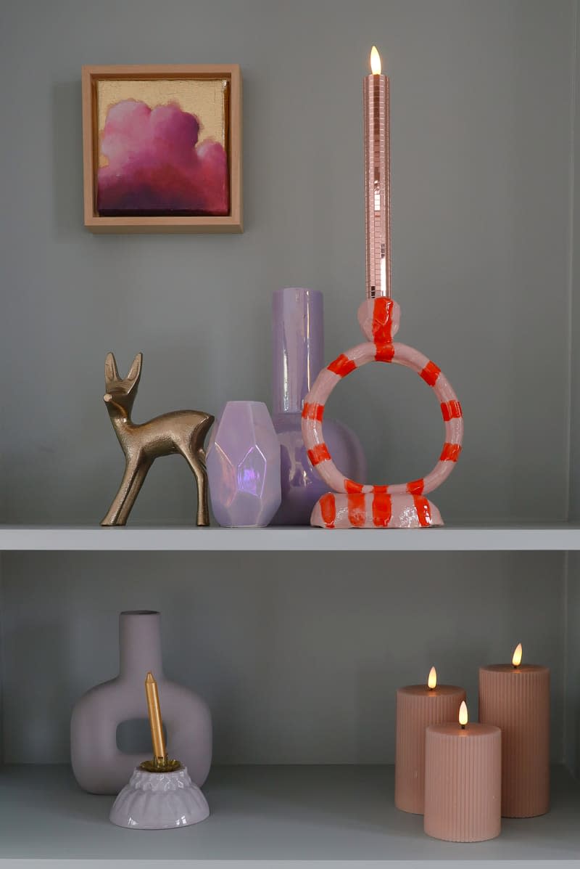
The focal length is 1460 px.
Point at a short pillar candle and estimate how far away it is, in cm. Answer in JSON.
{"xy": [519, 732], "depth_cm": 148.3}
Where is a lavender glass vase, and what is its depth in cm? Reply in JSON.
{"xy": [291, 398], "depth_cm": 156.8}
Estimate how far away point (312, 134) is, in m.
1.701
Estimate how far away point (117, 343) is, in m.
1.706
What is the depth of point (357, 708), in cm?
169.1
